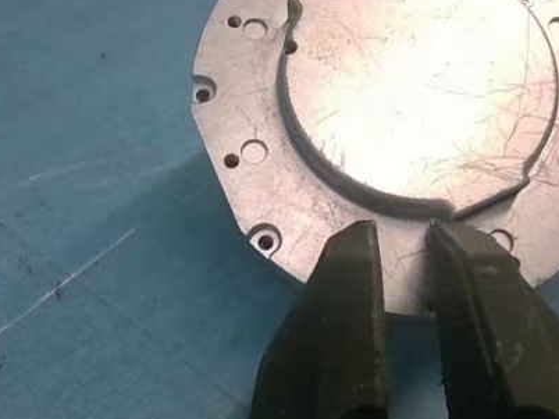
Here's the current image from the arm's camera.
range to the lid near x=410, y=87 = 4.3 in.
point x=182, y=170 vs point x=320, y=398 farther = Point x=182, y=170.
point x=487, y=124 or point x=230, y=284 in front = Point x=487, y=124.
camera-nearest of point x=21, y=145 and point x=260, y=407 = Point x=260, y=407.
